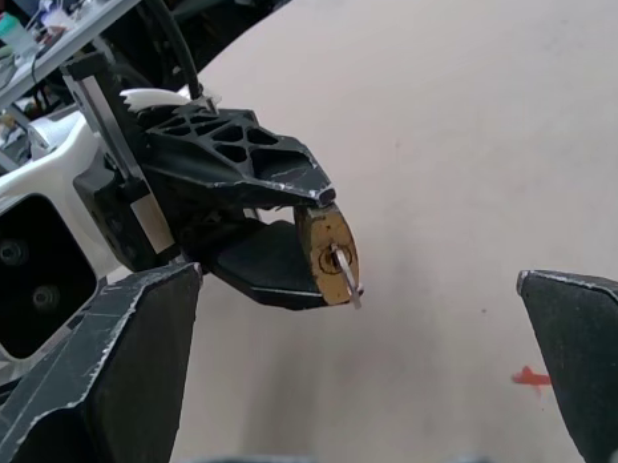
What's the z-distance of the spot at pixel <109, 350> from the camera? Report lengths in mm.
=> Around 64 mm
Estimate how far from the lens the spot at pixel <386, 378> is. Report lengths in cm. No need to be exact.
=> Around 22 cm
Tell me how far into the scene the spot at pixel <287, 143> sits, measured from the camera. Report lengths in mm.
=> Around 138 mm
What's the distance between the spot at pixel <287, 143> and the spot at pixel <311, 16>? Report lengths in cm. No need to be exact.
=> Around 47 cm
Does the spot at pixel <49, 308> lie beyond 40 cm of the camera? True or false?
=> False
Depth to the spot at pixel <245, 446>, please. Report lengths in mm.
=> Around 231 mm
